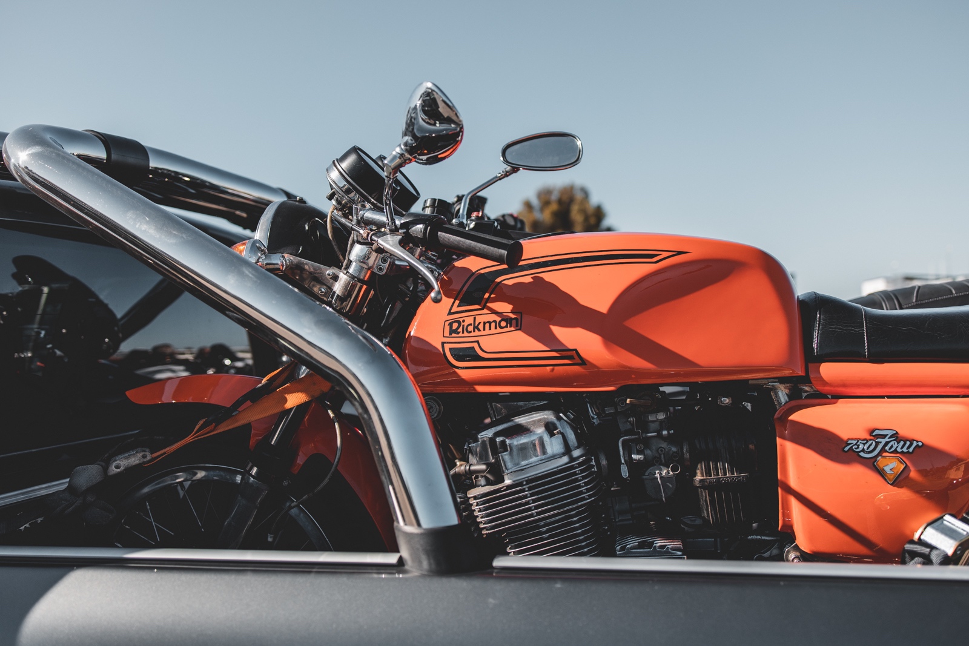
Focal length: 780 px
**Question:** What distance is the engine at pixel (620,471) from the camera at, in feet? Just the number.
**Answer:** 4.1

**Question:** The engine at pixel (620,471) from the black handlebar grip at pixel (477,244), distance, in feet? Just the number.
**Answer:** 1.5

**Question:** Depth reading at the black handlebar grip, in feet? Just the number.
**Answer:** 3.5

